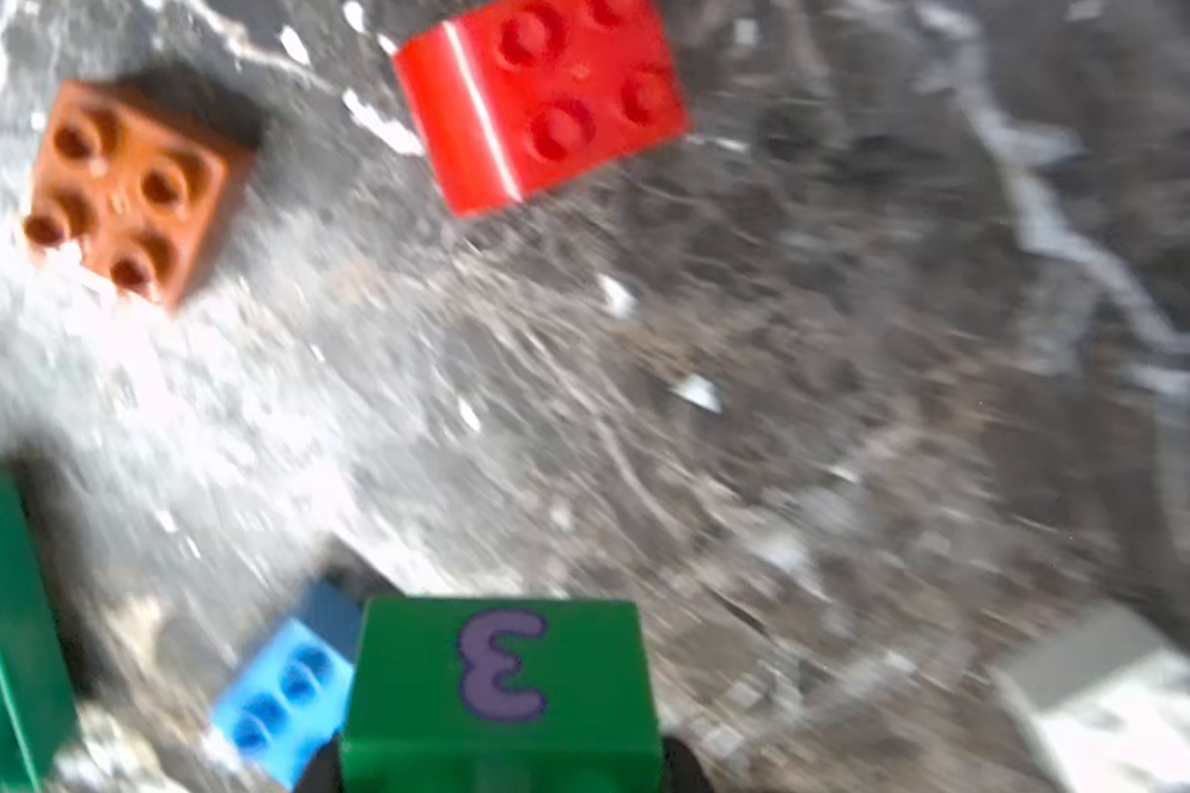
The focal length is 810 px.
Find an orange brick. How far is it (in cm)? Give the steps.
Location: (132, 178)
Edge pixels: (90, 275), (162, 109)
Apparent span = √((162 − 90)² + (275 − 109)²) = 181 px
Physical span ≈ 3.2 cm
Depth = focal length × physical span ÷ apparent span = 810 × 3.2 ÷ 181 = 14.3 cm
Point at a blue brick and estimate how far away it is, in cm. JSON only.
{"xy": [282, 706], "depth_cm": 17.1}
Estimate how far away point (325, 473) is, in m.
0.181
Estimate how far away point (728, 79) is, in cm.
16.1
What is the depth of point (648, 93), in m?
0.141
